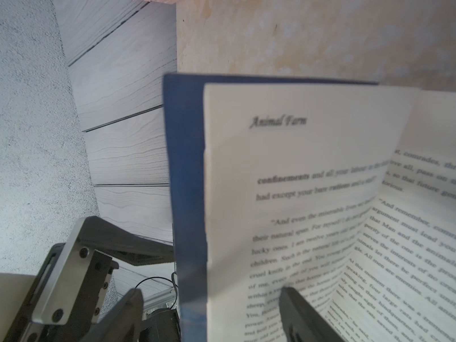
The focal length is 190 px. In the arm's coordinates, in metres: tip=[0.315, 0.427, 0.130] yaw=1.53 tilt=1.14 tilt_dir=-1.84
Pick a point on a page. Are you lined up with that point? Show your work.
Page: pixel (411, 290)
Going straight down, the gripper lands at: (357, 238)
Offset right in the picture ≈ 0.033 m
Offset up in the picture ≈ -0.016 m
Picture right, in the arm's axes = (cos(yaw), sin(yaw)) = (cos(1.53), sin(1.53)) = (0.041, 0.999)
Picture up, in the arm's axes = (-sin(yaw), cos(yaw)) = (-0.999, 0.041)
Move = offset right × picture right + offset up × picture up = 0.033 × (0.041, 0.999) + (-0.016) × (-0.999, 0.041) = (0.017, 0.032) m
Goal = tip + move = (0.315, 0.427) + (0.017, 0.032) = (0.332, 0.459) m
Distance to move = √(0.017² + 0.032²) = 0.036 m
Lined up (within 0.02 m)? 0.036 ≥ 0.02, so no
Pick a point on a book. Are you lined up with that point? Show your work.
Book: pixel (396, 213)
Going straight down, the gripper lands at: (357, 238)
Offset right in the picture ≈ 0.017 m
Offset up in the picture ≈ 0.026 m
Picture right, in the arm's axes = (cos(yaw), sin(yaw)) = (cos(1.53), sin(1.53)) = (0.041, 0.999)
Picture up, in the arm's axes = (-sin(yaw), cos(yaw)) = (-0.999, 0.041)
Move = offset right × picture right + offset up × picture up = 0.017 × (0.041, 0.999) + 0.026 × (-0.999, 0.041) = (-0.025, 0.018) m
Goal = tip + move = (0.315, 0.427) + (-0.025, 0.018) = (0.290, 0.445) m
Distance to move = √((-0.025)² + 0.018²) = 0.031 m
Lined up (within 0.02 m)? 0.031 ≥ 0.02, so no
